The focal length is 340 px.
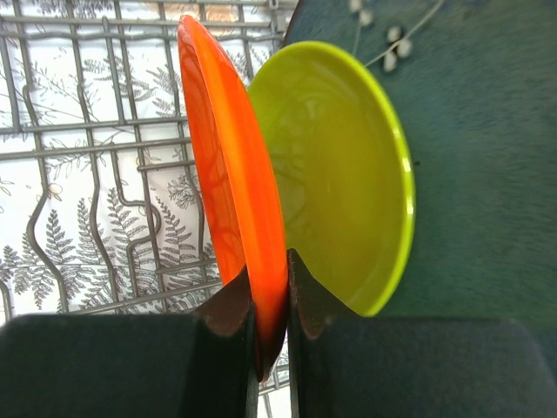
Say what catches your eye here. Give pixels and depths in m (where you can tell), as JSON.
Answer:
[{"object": "orange plate", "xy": [228, 174]}, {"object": "dark green plate", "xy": [470, 131], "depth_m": 0.125}, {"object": "lime green plate", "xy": [335, 174], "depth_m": 0.165}]

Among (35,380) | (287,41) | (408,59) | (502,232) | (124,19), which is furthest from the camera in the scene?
(124,19)

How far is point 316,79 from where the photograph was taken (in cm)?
16.3

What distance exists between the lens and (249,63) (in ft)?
0.845

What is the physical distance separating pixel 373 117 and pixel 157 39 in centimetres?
18.0

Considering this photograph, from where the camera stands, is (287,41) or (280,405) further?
(280,405)

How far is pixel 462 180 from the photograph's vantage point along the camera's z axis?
0.131 meters

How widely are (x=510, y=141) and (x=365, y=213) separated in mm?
58

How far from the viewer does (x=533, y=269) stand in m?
0.110

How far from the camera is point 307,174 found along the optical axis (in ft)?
0.615

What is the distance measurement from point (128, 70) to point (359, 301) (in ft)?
0.685

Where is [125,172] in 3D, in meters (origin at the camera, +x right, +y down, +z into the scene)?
(-0.102, -0.027, 0.227)

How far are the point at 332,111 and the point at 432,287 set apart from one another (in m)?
0.090

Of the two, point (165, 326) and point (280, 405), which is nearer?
point (165, 326)

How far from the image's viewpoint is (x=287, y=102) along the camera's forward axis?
7.41 inches

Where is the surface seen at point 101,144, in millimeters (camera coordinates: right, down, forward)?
(-116, -45, 223)

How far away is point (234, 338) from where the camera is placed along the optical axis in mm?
60

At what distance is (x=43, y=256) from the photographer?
210 millimetres
